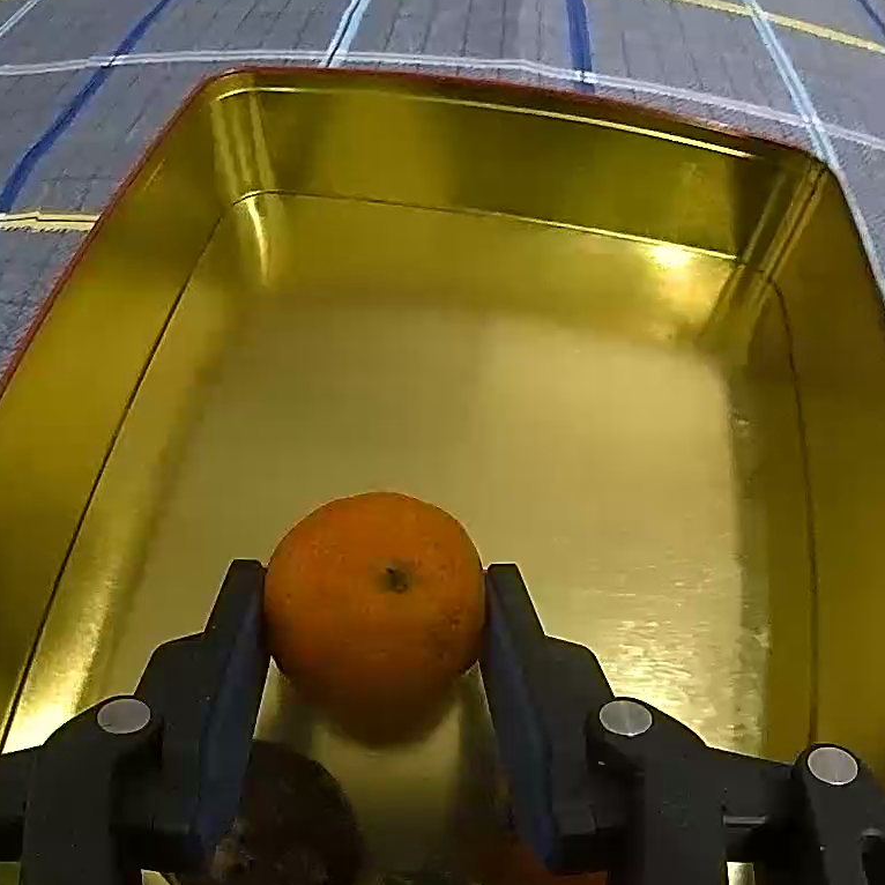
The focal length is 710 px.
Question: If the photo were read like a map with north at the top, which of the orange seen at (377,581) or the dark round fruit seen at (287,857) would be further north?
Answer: The orange

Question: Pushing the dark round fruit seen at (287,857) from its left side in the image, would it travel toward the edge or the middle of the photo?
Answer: The middle

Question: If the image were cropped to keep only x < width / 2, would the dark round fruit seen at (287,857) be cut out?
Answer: No

